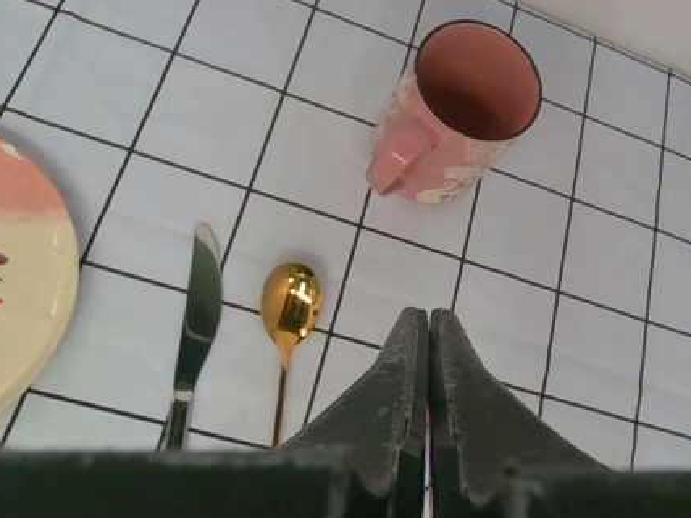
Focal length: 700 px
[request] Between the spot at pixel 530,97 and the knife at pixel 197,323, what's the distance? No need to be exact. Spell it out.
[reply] Twenty-six centimetres
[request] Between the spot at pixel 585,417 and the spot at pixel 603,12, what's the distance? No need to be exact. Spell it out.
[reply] Thirty-five centimetres
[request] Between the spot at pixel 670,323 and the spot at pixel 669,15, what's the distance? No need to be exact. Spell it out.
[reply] Twenty-seven centimetres
